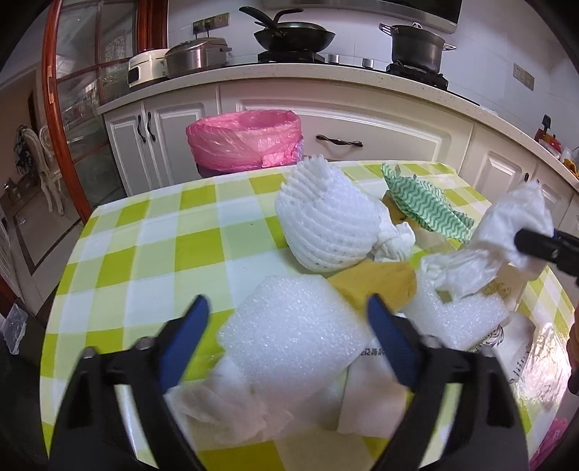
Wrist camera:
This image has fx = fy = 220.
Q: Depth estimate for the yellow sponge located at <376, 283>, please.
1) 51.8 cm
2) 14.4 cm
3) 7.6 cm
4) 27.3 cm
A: 2) 14.4 cm
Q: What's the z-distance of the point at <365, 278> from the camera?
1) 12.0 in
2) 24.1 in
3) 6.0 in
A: 3) 6.0 in
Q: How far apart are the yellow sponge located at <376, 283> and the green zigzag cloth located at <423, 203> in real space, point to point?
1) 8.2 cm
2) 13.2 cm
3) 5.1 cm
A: 2) 13.2 cm
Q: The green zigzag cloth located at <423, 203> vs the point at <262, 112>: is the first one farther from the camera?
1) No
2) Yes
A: 1) No
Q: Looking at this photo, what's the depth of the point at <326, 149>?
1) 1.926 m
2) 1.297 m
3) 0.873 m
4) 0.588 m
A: 4) 0.588 m
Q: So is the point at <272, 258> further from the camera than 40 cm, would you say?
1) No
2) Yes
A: 1) No
